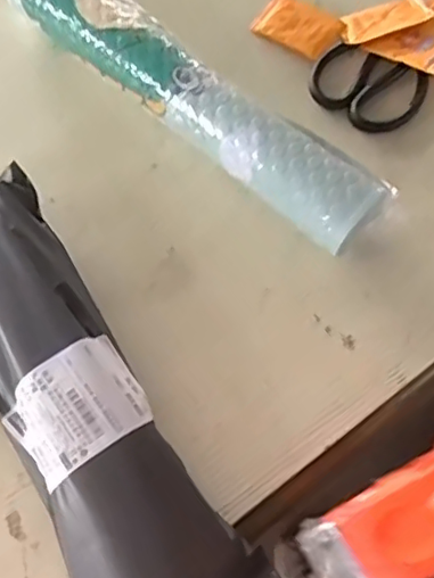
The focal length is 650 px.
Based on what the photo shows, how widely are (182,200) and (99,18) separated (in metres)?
0.179

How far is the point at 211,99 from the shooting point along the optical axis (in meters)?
0.559

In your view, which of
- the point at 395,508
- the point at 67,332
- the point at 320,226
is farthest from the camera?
the point at 320,226

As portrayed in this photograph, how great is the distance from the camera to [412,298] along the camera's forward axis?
1.792 ft

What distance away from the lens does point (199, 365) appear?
1.731ft

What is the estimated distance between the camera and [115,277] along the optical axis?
557mm

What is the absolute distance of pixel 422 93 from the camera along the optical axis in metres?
0.626

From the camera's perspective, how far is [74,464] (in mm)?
425

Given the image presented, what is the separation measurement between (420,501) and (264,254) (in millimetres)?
241

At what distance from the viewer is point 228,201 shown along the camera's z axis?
0.576 metres

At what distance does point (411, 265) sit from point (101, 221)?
0.268 meters

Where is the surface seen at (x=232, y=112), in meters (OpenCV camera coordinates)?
(0.013, -0.146, 0.554)

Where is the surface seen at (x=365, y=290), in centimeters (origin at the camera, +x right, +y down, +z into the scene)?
(12.2, 0.2, 54.5)

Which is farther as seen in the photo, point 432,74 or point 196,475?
point 432,74

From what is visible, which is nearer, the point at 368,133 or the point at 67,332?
the point at 67,332

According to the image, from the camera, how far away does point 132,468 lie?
0.433 m

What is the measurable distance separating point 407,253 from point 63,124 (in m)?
0.333

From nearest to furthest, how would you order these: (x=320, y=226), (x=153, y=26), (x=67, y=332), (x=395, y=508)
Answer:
1. (x=395, y=508)
2. (x=67, y=332)
3. (x=320, y=226)
4. (x=153, y=26)

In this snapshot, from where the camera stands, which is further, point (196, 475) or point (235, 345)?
point (235, 345)

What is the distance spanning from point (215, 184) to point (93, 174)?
112mm

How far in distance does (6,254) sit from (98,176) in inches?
5.61

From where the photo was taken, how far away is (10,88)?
0.632 metres

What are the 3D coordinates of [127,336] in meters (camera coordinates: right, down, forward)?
(-0.075, 0.039, 0.536)
